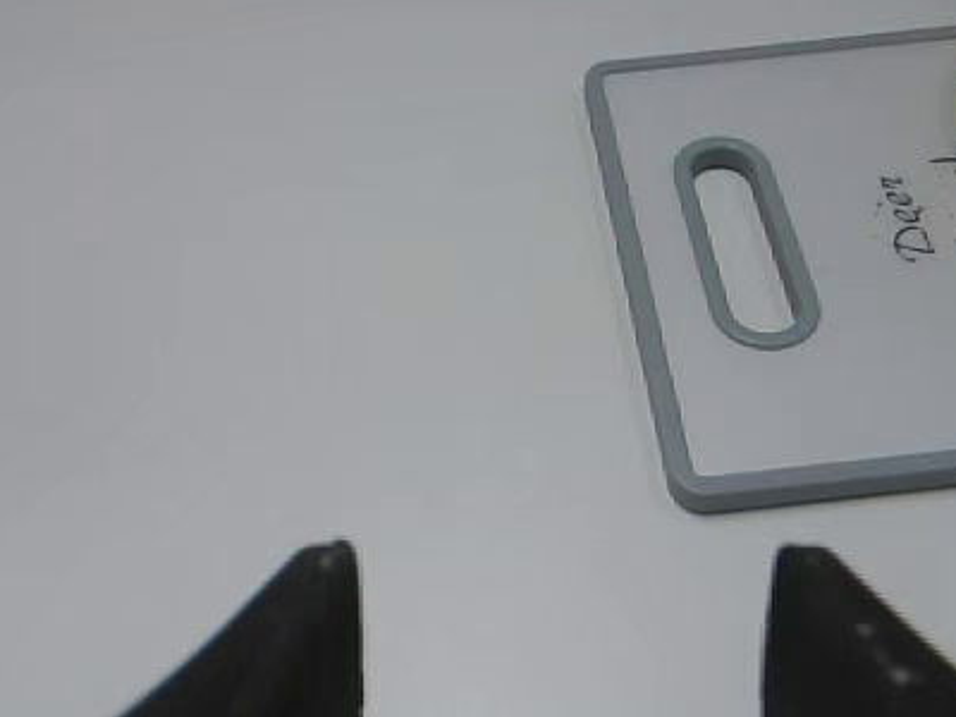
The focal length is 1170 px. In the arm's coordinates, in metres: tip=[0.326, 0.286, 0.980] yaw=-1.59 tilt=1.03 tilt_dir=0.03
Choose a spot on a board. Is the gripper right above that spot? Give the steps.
Board: pixel (844, 402)
Where the gripper would land: below the image
Gap right in the image ≈ 0.085 m
Gap up in the image ≈ 0.175 m
Image right, in the arm's axes = (cos(yaw), sin(yaw)) = (cos(-1.59), sin(-1.59)) = (-0.019, -1.000)
Image up, in the arm's axes = (-sin(yaw), cos(yaw)) = (1.000, -0.019)
Move = gap right * image right + gap up * image up = 0.085 * (-0.019, -1.000) + 0.175 * (1.000, -0.019) = (0.173, -0.088) m
Goal = tip + move = (0.326, 0.286) + (0.173, -0.088) = (0.499, 0.198) m
Length of the move = sqrt(0.173^2 + (-0.088)^2) = 0.194 m
Lined up (within 0.02 m)? 0.194 >= 0.02, so no
